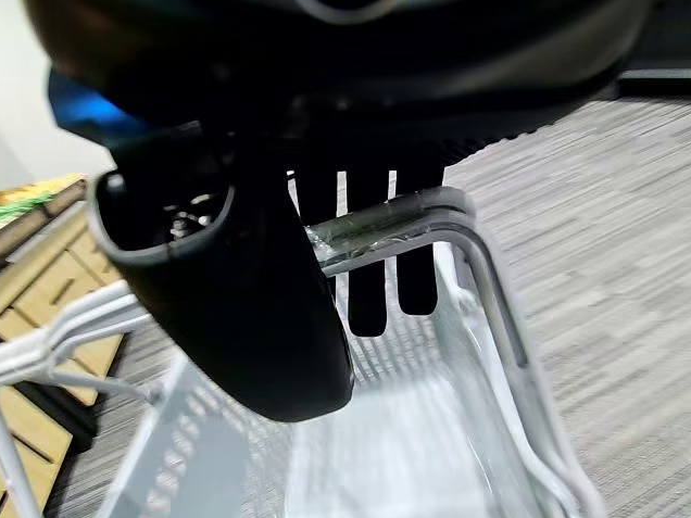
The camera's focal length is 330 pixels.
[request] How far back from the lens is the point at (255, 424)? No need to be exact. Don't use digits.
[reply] Thirty-seven centimetres
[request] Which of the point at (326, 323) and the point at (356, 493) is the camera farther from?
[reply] The point at (356, 493)
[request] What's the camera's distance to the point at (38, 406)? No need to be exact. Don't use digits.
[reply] Ninety-two centimetres
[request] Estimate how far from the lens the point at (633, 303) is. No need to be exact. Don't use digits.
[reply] Eighty-five centimetres
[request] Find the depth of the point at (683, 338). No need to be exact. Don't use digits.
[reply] Seventy-two centimetres
